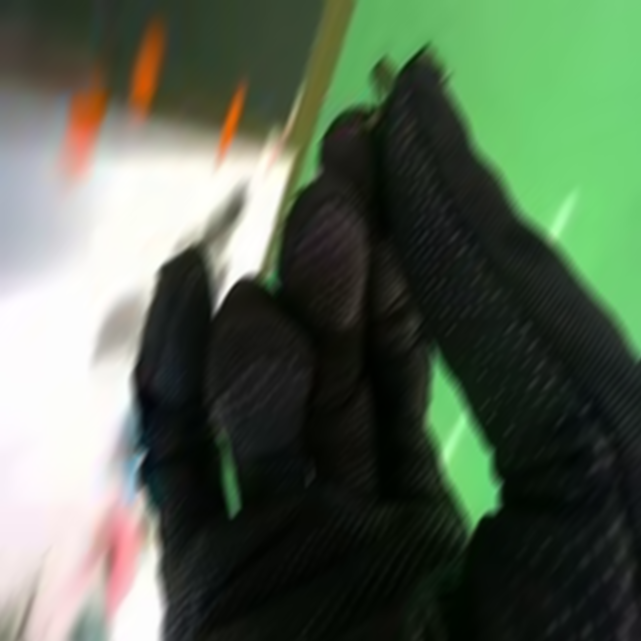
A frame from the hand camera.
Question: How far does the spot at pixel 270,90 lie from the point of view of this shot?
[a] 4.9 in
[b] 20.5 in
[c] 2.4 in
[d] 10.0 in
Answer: [d]

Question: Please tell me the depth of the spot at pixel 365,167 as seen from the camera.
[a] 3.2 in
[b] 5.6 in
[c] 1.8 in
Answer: [a]

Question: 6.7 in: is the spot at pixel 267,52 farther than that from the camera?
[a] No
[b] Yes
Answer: [b]

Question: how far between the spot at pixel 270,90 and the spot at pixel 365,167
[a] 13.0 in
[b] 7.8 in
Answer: [b]

